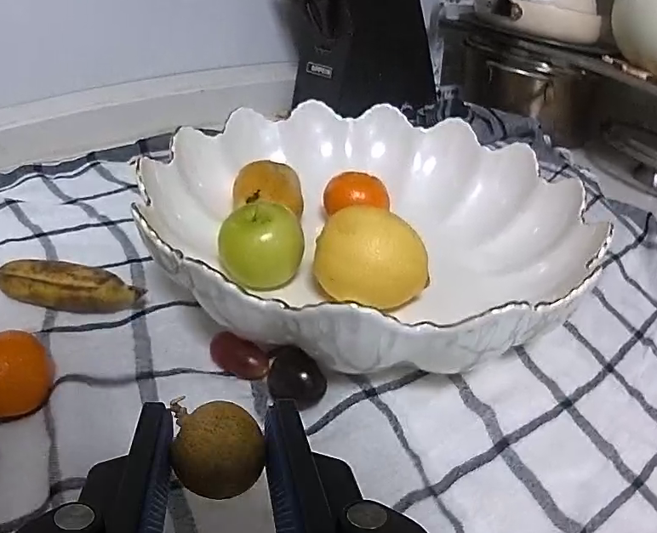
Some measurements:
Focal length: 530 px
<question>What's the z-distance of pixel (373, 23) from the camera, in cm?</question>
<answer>51.1</answer>
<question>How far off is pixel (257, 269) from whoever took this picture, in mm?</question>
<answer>284</answer>
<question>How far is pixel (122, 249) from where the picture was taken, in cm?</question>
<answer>34.2</answer>
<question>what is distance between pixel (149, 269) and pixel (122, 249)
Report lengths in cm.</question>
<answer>3.4</answer>
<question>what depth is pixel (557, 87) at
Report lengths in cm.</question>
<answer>57.0</answer>
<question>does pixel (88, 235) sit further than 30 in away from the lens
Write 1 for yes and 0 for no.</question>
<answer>0</answer>
